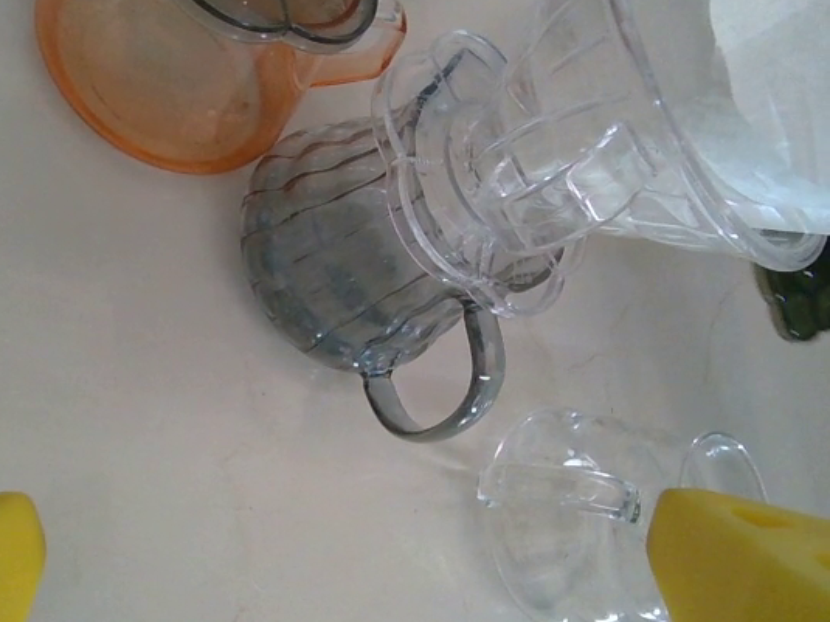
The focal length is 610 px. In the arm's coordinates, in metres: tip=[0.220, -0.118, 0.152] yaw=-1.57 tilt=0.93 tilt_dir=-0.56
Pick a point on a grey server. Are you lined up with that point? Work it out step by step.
Grey server: pixel (342, 256)
Spot straight below the gripper: (103, 503)
Gap right in the image ≈ 0.055 m
Gap up in the image ≈ 0.079 m
Image right, in the arm's axes = (cos(yaw), sin(yaw)) = (cos(-1.57), sin(-1.57)) = (0.001, -1.000)
Image up, in the arm's axes = (-sin(yaw), cos(yaw)) = (1.000, 0.001)
Move = gap right × image right + gap up × image up = 0.055 × (0.001, -1.000) + 0.079 × (1.000, 0.001) = (0.079, -0.055) m
Goal = tip + move = (0.220, -0.118) + (0.079, -0.055) = (0.299, -0.173) m
Distance to move = √(0.079² + (-0.055)²) = 0.096 m
Lined up (within 0.02 m)? 0.096 ≥ 0.02, so no
